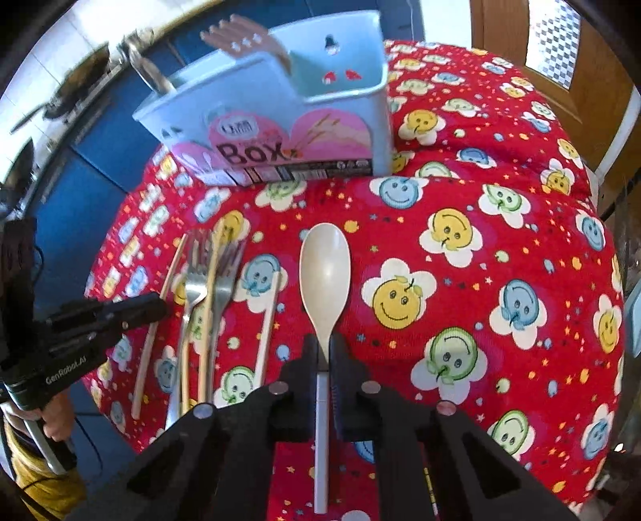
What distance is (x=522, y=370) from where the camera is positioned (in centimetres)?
9.2

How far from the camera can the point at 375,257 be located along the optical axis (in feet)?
0.455

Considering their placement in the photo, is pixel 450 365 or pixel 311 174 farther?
pixel 311 174

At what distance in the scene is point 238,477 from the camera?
43mm

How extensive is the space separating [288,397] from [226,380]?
86 mm

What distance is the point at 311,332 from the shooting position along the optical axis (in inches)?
5.29

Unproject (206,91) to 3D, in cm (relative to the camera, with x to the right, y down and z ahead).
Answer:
(-6.7, -10.9, 10.1)

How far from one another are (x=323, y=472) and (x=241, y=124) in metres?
0.208

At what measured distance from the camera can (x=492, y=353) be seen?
101 mm

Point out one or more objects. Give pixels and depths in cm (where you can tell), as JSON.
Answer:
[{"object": "cream plastic spoon", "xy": [325, 268], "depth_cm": 14.1}, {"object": "pink fork-like utensil", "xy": [240, 40]}, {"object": "red smiley-print cloth", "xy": [460, 280], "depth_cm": 11.9}, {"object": "blue cabinet", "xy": [100, 132]}, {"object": "wooden door", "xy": [561, 52]}, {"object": "box", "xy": [280, 112], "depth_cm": 11.8}]

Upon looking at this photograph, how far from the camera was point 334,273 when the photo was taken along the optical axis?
0.456ft

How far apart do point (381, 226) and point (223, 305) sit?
11.6 cm

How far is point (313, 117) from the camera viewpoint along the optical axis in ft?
0.393

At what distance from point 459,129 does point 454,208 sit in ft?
0.294

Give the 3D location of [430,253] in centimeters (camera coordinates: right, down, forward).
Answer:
(6.2, -1.4, 12.9)

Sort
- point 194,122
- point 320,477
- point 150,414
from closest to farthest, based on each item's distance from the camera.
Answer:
1. point 320,477
2. point 194,122
3. point 150,414

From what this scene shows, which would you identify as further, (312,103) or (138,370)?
(138,370)

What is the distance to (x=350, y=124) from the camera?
12.2 centimetres
